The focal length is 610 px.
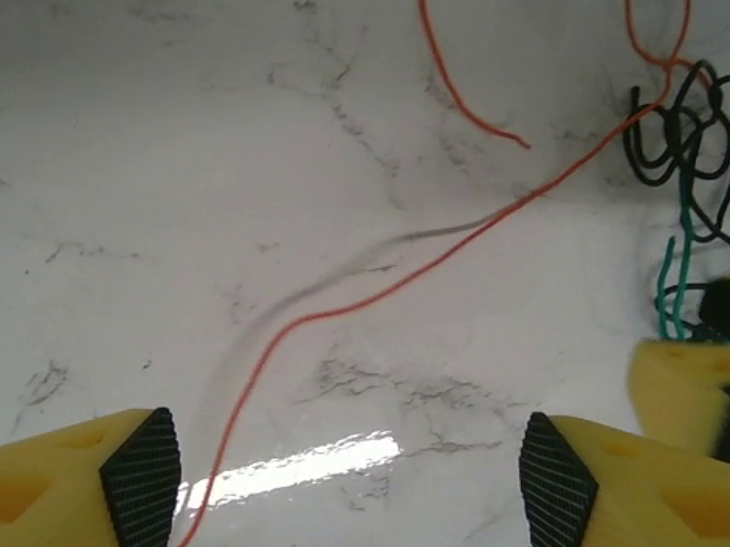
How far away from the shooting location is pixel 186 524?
19.0cm

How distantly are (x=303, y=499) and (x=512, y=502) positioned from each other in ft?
0.300

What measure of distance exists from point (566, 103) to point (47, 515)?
0.217m

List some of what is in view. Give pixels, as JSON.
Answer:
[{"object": "red-orange cable", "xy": [368, 301]}]

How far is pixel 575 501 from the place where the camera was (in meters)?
0.077

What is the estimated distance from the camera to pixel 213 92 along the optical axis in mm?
173

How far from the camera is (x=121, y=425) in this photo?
83mm

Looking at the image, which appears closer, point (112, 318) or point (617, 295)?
point (112, 318)

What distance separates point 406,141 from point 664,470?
145mm

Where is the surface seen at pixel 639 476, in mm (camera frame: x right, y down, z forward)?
(33, 24, 74)

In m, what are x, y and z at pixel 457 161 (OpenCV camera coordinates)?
(0.032, -0.039, 0.212)

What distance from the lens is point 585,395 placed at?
0.256 m

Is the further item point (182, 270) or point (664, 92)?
point (664, 92)

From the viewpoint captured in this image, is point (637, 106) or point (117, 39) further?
point (637, 106)

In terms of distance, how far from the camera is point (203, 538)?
194mm

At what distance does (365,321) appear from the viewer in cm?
20.6

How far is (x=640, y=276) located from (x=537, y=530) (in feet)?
0.637

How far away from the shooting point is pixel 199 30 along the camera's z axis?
6.63 inches
